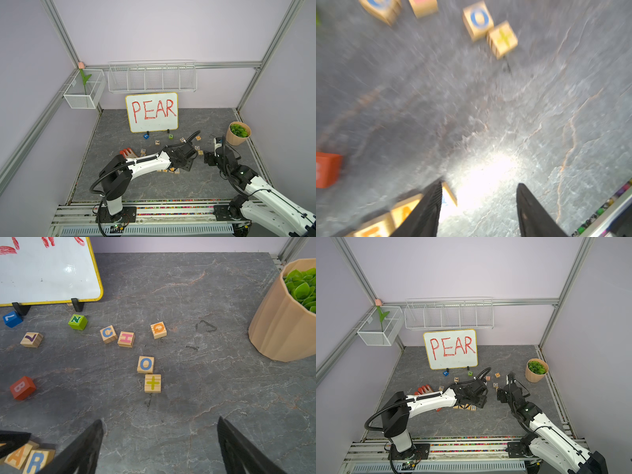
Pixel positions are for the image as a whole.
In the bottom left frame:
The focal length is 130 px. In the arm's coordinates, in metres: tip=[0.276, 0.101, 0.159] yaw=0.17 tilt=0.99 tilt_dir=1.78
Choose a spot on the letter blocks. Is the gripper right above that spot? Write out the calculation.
Letter blocks: pixel (18, 455)
Going straight down, the gripper lands at: (164, 432)
Offset right in the picture ≈ -0.222 m
Offset up in the picture ≈ -0.031 m
Picture right, in the arm's axes = (cos(yaw), sin(yaw)) = (cos(0.17), sin(0.17)) = (0.986, 0.169)
Picture up, in the arm's axes = (-sin(yaw), cos(yaw)) = (-0.169, 0.986)
Move = offset right × picture right + offset up × picture up = -0.222 × (0.986, 0.169) + (-0.031) × (-0.169, 0.986) = (-0.214, -0.068) m
New position = tip + move = (0.276, 0.101) + (-0.214, -0.068) = (0.062, 0.033) m
Distance to move = √((-0.214)² + (-0.068)²) = 0.225 m
Lined up (within 0.02 m)? 0.225 ≥ 0.02, so no
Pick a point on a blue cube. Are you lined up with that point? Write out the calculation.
Blue cube: pixel (12, 319)
Going straight down, the gripper lands at: (164, 432)
Offset right in the picture ≈ -0.369 m
Offset up in the picture ≈ 0.221 m
Picture right, in the arm's axes = (cos(yaw), sin(yaw)) = (cos(0.17), sin(0.17)) = (0.986, 0.169)
Picture up, in the arm's axes = (-sin(yaw), cos(yaw)) = (-0.169, 0.986)
Move = offset right × picture right + offset up × picture up = -0.369 × (0.986, 0.169) + 0.221 × (-0.169, 0.986) = (-0.401, 0.156) m
New position = tip + move = (0.276, 0.101) + (-0.401, 0.156) = (-0.125, 0.257) m
Distance to move = √((-0.401)² + 0.156²) = 0.430 m
Lined up (within 0.02 m)? 0.430 ≥ 0.02, so no
